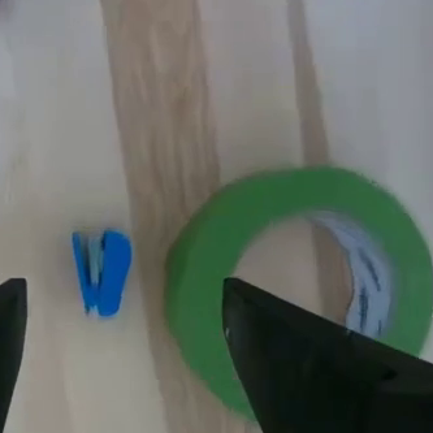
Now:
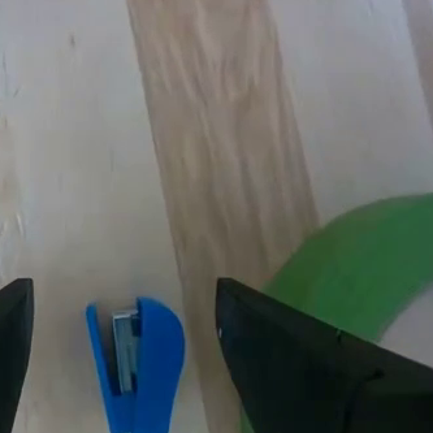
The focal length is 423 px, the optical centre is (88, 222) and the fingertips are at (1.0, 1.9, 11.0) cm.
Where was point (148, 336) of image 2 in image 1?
[109, 251]
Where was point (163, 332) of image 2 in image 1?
[118, 249]
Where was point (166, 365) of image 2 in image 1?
[119, 268]
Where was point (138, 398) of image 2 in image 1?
[102, 287]
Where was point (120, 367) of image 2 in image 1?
[92, 268]
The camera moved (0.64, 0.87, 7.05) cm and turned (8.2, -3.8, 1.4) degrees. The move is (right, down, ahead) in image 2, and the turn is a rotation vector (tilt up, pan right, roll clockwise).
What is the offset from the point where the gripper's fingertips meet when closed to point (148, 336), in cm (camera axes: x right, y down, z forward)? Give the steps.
In image 1: (109, 251)
Lens distortion: small
Corrected for the turn = (109, 251) rotated by (-8.2, 3.8, -1.4) degrees = (139, 312)
Disparity in y = 312 - 336 = -24 px
Pixels from centre = 312 - 222 = 90 px
Depth = (focal length * move down - pixels from centre * move ahead) / disparity = (423 * 0.87 - 90 * 7.05) / (-24) = (368.01 - 634.5) / (-24) = -266.49 / (-24) = 11.1 cm
Right of the camera = (x - centre x) * depth / focal length = (148 - 88) * 11.1 / 423 = 1.6 cm
Down from the camera = (y - centre y) * depth / focal length = (336 - 222) * 11.1 / 423 = 3.0 cm
Offset = (right, down, depth) - fingertips = (1.6, 3.0, 11.1) - (1.0, 1.9, 11.0) = (0.6, 1.1, 0.1) cm
Would closing now pinch that exact spot? maybe
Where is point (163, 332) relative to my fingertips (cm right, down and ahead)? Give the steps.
In image 1: (118, 249)
Lens distortion: small
Corrected for the turn = (118, 249) rotated by (-8.2, 3.8, -1.4) degrees = (149, 310)
Disparity in y = 310 - 332 = -22 px
Pixels from centre = 310 - 222 = 88 px
Depth = (focal length * move down - pixels from centre * move ahead) / disparity = (423 * 0.87 - 88 * 7.05) / (-22) = (368.01 - 620.4) / (-22) = -252.39 / (-22) = 11.5 cm
Right of the camera = (x - centre x) * depth / focal length = (163 - 88) * 11.5 / 423 = 2.0 cm
Down from the camera = (y - centre y) * depth / focal length = (332 - 222) * 11.5 / 423 = 3.0 cm
Offset = (right, down, depth) - fingertips = (2.0, 3.0, 11.5) - (1.0, 1.9, 11.0) = (1.0, 1.1, 0.5) cm
Would closing now pinch that exact spot? maybe
